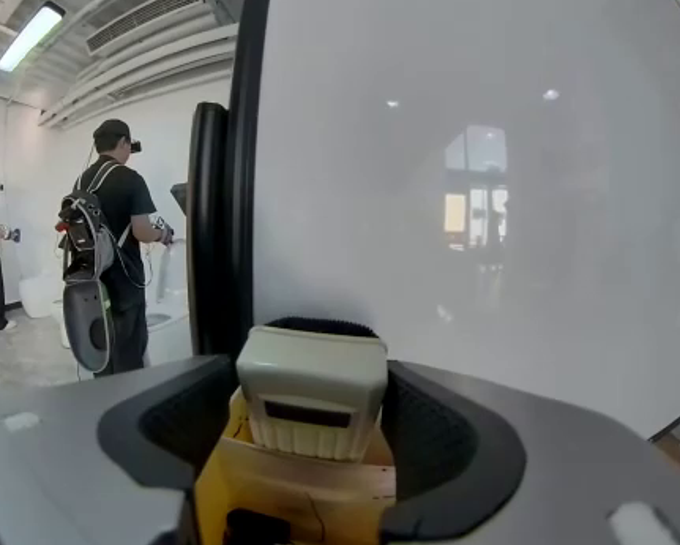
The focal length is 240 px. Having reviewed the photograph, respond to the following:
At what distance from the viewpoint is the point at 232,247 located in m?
0.13

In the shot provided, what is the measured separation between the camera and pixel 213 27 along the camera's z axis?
1.03 metres

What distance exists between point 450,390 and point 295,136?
0.14 meters

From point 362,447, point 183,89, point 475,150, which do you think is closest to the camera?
point 362,447

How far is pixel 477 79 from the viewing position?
10.7cm

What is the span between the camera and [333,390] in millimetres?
75

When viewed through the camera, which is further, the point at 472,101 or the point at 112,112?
the point at 112,112

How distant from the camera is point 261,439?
0.315ft

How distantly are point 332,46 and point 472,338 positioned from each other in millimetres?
197

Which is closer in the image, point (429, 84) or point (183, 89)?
point (429, 84)

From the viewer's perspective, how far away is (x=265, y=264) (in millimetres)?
133

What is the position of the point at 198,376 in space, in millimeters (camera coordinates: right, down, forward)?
(-44, 35, 66)

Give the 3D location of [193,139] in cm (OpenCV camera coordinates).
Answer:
(-8.4, -7.7, 11.0)

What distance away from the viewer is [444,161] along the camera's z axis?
0.12 meters

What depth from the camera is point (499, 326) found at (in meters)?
0.14

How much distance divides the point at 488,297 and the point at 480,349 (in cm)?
3.5

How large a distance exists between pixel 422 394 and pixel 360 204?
93mm

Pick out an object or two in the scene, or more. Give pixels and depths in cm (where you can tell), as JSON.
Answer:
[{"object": "whiteboard", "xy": [510, 158], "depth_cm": 11.7}, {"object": "yellow holder box", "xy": [270, 495]}, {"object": "cream-white eraser", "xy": [311, 390], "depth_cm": 7.6}]
